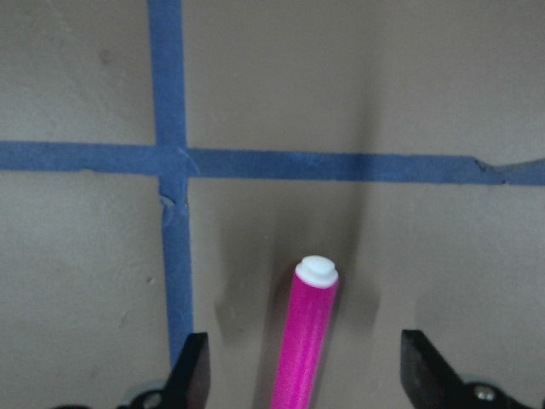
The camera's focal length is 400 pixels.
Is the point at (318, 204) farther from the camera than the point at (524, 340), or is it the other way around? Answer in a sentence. When the point at (318, 204) and the point at (524, 340) are compared by camera distance, the farther is the point at (524, 340).
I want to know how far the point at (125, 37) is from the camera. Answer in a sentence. The range from the camera to the point at (125, 37) is 12.0 cm.
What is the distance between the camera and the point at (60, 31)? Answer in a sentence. Relative to the camera, the point at (60, 31) sits at a depth of 11.9 cm.
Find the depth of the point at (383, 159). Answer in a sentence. The depth at the point at (383, 159) is 13.4 cm.
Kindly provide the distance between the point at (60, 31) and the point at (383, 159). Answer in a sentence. The actual distance between the point at (60, 31) and the point at (383, 159) is close to 10.9 cm.
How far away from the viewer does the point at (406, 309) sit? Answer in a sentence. The camera is separated from the point at (406, 309) by 15.5 cm.
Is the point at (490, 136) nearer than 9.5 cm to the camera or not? Nope.
